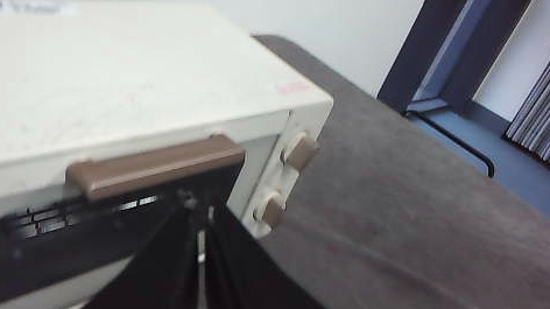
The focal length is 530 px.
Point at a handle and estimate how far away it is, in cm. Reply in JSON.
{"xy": [155, 164], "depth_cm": 34.8}
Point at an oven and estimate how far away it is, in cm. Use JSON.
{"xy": [77, 118], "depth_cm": 34.6}
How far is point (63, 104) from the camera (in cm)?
35.5
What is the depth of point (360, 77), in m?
1.68
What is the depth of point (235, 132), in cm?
42.7
